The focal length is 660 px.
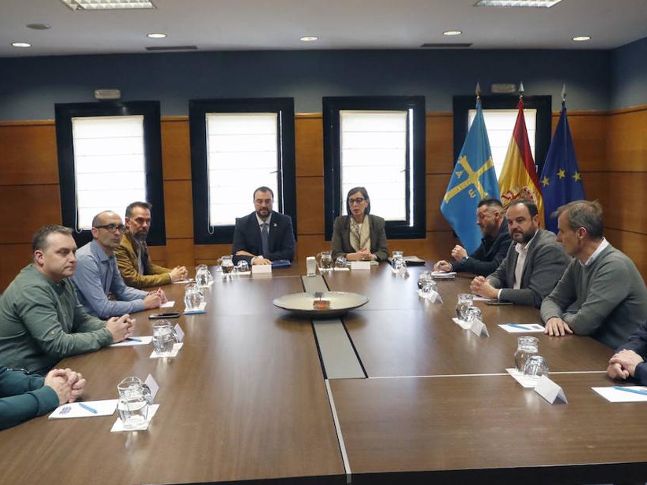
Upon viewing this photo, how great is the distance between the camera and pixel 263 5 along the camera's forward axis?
5197mm

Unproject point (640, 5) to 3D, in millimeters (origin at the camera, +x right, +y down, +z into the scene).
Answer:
(2549, -1910, 5493)

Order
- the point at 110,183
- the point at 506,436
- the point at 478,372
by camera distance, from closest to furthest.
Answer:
the point at 506,436, the point at 478,372, the point at 110,183

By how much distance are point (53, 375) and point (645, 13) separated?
18.6ft

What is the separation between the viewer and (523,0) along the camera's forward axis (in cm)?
535

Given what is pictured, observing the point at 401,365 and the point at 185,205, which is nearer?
the point at 401,365

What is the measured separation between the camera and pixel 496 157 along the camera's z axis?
7.69 m

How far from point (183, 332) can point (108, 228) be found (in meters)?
1.10

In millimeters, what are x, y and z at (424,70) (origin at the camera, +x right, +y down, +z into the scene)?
(1112, -1892, 7388)

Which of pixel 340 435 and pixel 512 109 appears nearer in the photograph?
pixel 340 435

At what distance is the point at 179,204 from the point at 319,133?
175 cm

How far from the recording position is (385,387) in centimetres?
226

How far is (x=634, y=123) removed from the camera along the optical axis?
23.4 ft

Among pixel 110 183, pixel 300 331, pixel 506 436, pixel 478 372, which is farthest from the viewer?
pixel 110 183

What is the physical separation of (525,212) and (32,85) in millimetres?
5480

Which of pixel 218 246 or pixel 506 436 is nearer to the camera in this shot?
pixel 506 436

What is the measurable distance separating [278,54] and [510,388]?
5708 millimetres

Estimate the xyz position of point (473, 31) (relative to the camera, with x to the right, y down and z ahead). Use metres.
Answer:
(1.42, -2.00, 6.40)

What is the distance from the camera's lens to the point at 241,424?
194 centimetres

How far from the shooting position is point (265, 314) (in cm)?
353

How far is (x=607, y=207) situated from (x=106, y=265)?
5.83 metres

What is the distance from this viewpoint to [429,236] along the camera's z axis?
7621 millimetres

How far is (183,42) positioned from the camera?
21.6ft
